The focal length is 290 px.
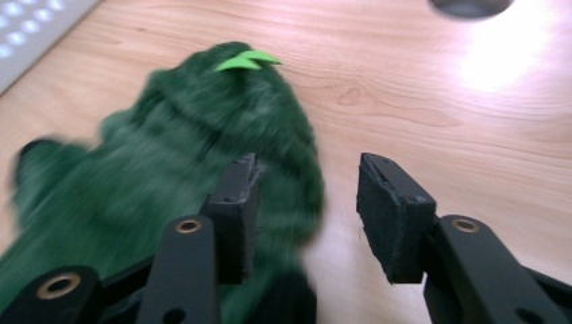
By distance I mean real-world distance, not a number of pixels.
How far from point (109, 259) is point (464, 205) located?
0.15m

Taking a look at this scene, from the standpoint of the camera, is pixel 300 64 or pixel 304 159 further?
pixel 300 64

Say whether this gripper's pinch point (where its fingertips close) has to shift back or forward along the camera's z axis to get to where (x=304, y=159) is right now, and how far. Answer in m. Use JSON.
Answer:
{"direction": "forward", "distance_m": 0.026}

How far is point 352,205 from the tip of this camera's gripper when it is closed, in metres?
0.04

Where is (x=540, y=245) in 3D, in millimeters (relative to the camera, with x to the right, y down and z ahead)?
(101, 33, 115)

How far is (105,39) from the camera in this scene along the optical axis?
25.2cm

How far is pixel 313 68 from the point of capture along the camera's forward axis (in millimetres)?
187

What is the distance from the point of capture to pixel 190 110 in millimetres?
173

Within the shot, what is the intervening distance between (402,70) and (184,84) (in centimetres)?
13.3

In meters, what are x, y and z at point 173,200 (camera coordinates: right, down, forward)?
(-0.053, 0.018, 0.138)

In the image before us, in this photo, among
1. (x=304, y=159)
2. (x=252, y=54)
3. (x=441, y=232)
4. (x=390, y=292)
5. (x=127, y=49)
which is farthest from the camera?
(x=127, y=49)

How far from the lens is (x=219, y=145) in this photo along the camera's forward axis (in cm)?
16.2

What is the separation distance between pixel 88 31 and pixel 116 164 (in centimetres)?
18.1

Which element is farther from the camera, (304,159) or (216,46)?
(216,46)

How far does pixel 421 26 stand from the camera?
0.19 meters

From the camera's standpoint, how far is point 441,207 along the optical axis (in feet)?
0.42

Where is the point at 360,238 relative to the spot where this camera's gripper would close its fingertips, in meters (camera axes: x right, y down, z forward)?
(0.025, 0.028, 0.018)

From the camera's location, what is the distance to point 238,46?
0.20 meters

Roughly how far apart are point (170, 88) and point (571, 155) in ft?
0.69

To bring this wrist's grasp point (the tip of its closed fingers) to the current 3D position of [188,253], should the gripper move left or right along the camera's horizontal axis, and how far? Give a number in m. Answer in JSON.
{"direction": "left", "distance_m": 0.029}

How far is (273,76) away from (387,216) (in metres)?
0.12

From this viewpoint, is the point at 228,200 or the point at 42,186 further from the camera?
the point at 42,186

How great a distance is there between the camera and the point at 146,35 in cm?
24.3

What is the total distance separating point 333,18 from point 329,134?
99mm

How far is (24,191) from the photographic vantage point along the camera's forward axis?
0.16 meters

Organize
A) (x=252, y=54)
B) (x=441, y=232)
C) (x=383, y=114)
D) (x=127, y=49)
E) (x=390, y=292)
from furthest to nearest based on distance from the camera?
1. (x=127, y=49)
2. (x=252, y=54)
3. (x=383, y=114)
4. (x=390, y=292)
5. (x=441, y=232)

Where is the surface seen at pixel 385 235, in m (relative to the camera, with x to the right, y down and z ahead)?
(0.027, 0.020, 0.080)
